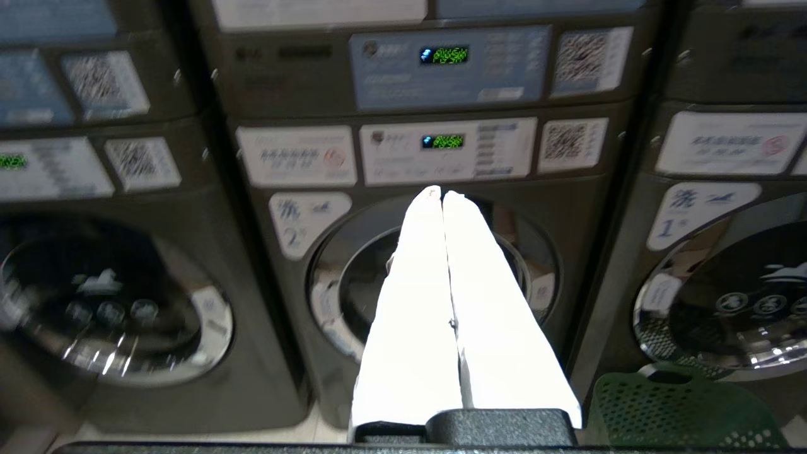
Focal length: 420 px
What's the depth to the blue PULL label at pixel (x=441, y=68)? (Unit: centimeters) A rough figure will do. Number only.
60

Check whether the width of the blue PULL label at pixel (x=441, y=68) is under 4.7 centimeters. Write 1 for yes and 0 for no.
0

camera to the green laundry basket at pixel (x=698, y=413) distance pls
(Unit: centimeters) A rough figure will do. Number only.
105

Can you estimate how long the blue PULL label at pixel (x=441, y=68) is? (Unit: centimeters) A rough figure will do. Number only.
28

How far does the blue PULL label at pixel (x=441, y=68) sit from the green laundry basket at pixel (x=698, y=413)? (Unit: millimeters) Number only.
1095

